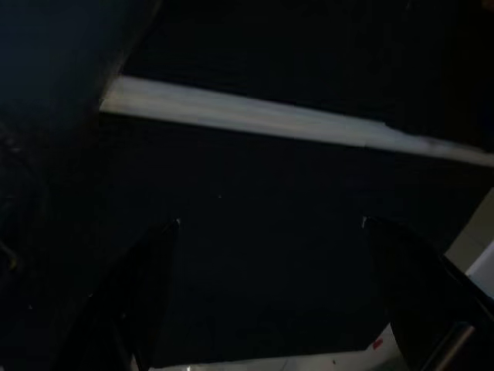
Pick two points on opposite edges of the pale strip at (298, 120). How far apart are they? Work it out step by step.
Physical size ~ 3.4 cm
Edges: (296, 138), (301, 107)
Apparent size = sqrt((301 - 296)**2 + (138 - 107)**2) = 31 px
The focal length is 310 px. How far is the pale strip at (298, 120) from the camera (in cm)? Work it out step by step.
Depth = focal length * physical size / apparent size = 310 * 3.4 / 31 = 34.0 cm
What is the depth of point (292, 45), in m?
0.287
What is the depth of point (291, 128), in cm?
33.1
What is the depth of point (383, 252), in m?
0.098
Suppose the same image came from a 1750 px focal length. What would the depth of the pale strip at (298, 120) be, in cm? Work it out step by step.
Depth = focal length * physical size / apparent size = 1750 * 3.4 / 31 = 191.9 cm
